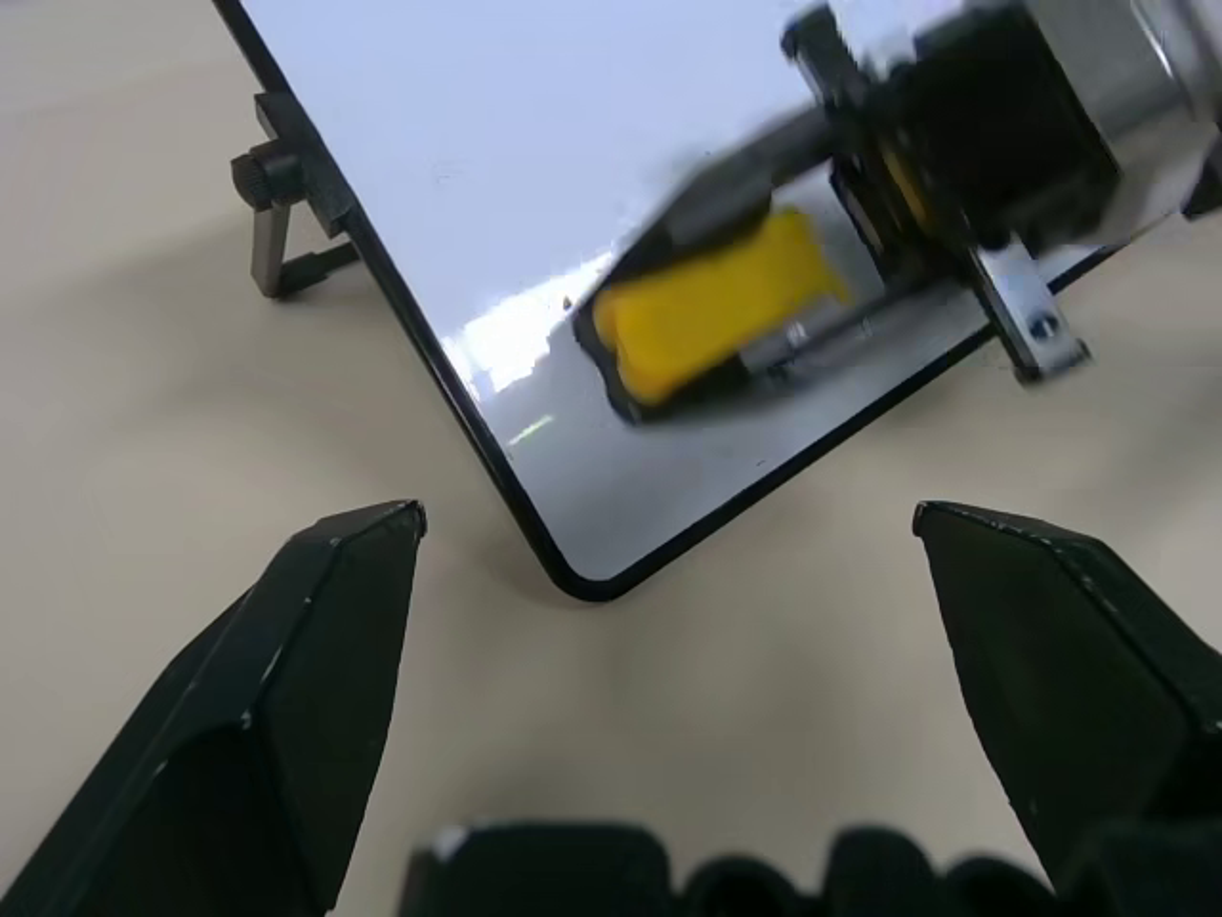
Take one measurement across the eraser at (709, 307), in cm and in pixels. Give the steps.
Real span ≈ 5.4 cm
Opposite edges: (614, 356), (822, 250)
Apparent span = sqrt((822 - 614)^2 + (356 - 250)^2) = 233 px
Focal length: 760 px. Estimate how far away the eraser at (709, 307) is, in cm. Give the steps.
Depth = focal length * real span / apparent span = 760 * 5.4 / 233 = 17.6 cm
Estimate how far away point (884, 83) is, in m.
0.158
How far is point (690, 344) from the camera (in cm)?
16.3
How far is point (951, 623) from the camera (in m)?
0.096
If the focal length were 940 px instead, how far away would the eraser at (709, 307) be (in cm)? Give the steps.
Depth = focal length * real span / apparent span = 940 * 5.4 / 233 = 21.8 cm
